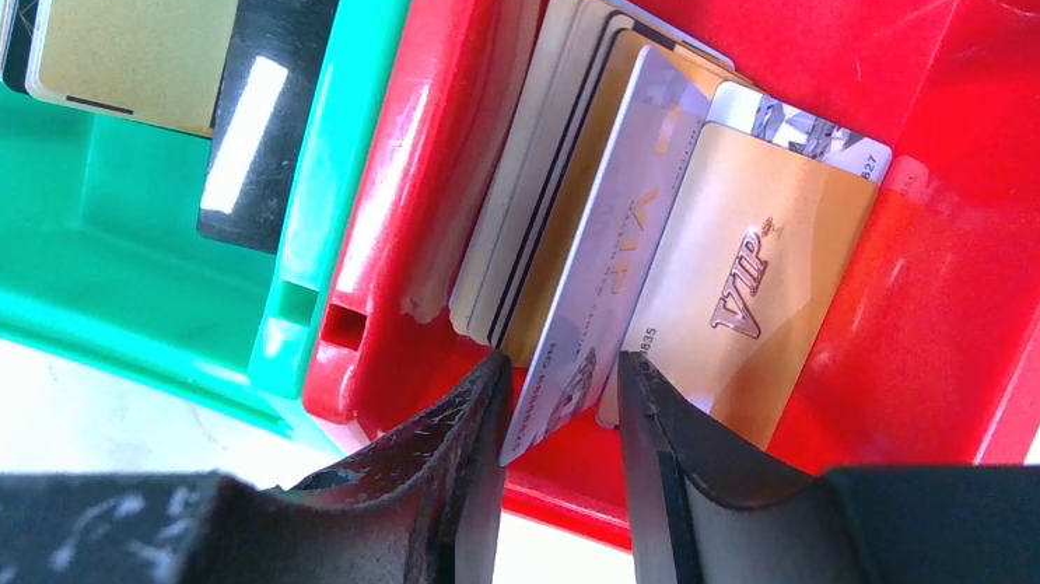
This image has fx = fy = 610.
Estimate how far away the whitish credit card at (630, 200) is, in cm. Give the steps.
True size ≈ 8.7 cm
Endpoints: (549, 433), (677, 70)
Apparent size = √((677 - 549)² + (433 - 70)²) = 385 px
Depth = focal length · true size / apparent size = 610 · 8.7 / 385 = 13.8 cm
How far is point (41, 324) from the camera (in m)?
0.14
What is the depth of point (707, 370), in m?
0.17
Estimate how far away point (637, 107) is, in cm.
11.8
